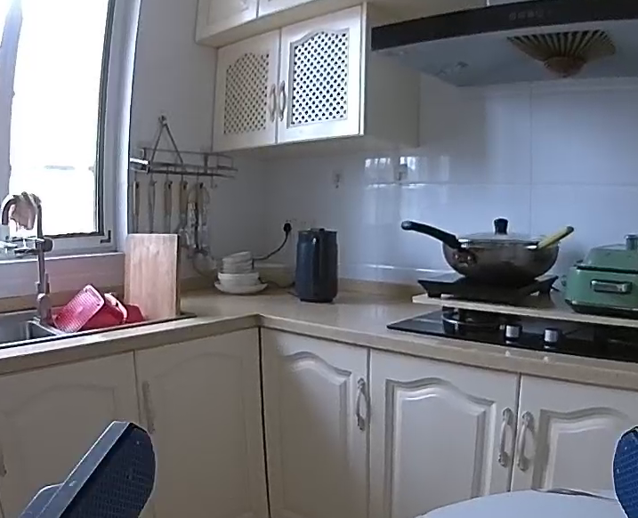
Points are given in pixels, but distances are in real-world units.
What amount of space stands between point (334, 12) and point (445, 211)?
2.547ft

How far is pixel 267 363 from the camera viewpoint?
1615mm

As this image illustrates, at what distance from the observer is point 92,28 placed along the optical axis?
185.5 cm

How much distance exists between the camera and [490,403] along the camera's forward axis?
1.152 m

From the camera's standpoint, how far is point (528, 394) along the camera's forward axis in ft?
3.574

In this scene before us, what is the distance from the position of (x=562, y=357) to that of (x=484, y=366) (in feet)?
0.576

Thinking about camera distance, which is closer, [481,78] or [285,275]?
[481,78]

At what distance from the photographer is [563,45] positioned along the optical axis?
1235 millimetres

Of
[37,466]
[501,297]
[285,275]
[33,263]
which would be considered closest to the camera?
[37,466]

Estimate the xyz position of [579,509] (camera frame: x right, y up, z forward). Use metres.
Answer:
(0.336, -0.331, 0.611)

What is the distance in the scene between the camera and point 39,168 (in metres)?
1.750

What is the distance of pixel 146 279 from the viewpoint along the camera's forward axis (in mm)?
1608

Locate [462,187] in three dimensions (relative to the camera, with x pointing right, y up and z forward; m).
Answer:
(0.474, 0.241, 1.780)

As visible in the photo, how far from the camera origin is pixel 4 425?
3.330 ft

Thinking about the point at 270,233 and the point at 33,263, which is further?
the point at 270,233

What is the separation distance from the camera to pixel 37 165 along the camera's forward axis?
174.0 centimetres

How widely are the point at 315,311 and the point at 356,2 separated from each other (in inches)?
39.09

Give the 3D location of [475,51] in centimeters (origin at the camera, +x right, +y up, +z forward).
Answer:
(41.1, 56.5, 136.9)

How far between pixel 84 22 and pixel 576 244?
1.904 metres

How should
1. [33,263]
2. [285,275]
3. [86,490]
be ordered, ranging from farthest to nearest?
[285,275] > [33,263] > [86,490]

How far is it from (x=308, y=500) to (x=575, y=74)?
1.513 m

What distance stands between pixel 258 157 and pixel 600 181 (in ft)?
4.440

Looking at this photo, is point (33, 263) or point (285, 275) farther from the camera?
point (285, 275)
